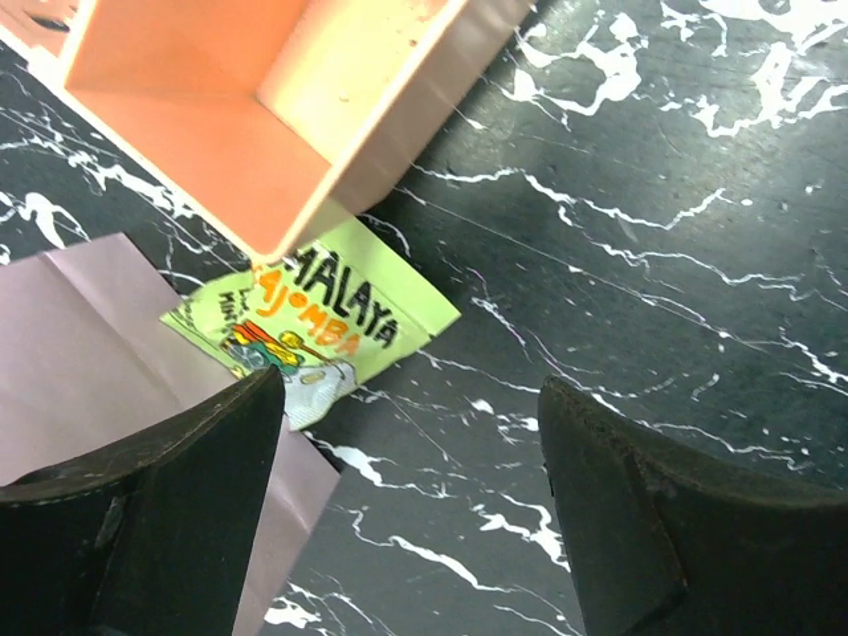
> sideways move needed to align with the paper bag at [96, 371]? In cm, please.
Left by 10.8 cm.
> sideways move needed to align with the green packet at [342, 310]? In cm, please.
Left by 2.6 cm.
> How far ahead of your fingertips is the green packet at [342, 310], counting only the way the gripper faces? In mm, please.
50 mm.
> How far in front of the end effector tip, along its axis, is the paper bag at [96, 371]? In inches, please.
0.7 in.
